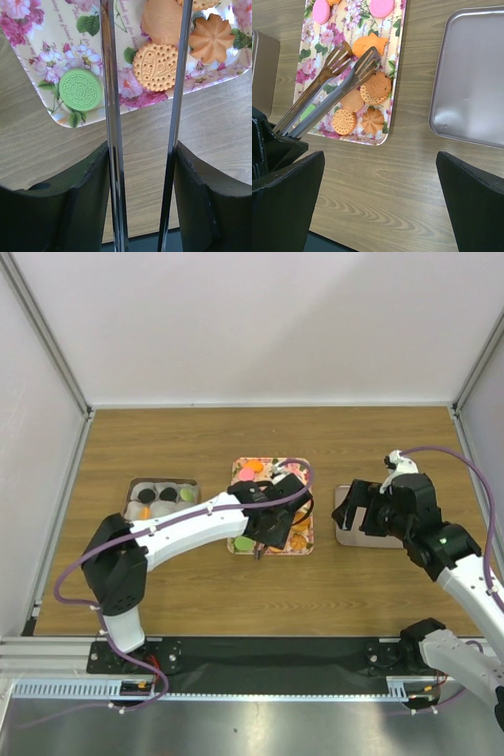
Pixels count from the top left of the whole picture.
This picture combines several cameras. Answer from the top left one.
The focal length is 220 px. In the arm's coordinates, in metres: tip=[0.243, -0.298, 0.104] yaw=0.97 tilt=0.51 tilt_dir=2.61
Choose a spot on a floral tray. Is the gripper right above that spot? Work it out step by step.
Floral tray: at (25, 17)
Going straight down, the gripper lands at: (145, 109)
Error right in the image ≈ -0.113 m
Error up in the image ≈ 0.087 m
Image right, in the arm's axes = (cos(yaw), sin(yaw)) = (cos(0.97), sin(0.97)) = (0.565, 0.825)
Image up, in the arm's axes = (-sin(yaw), cos(yaw)) = (-0.825, 0.565)
Move = error right × image right + error up × image up = -0.113 × (0.565, 0.825) + 0.087 × (-0.825, 0.565) = (-0.136, -0.044) m
New position = tip + move = (0.243, -0.298) + (-0.136, -0.044) = (0.107, -0.342) m
Distance to move = √((-0.136)² + (-0.044)²) = 0.143 m
Lined up (within 0.02 m)? 0.143 ≥ 0.02, so no
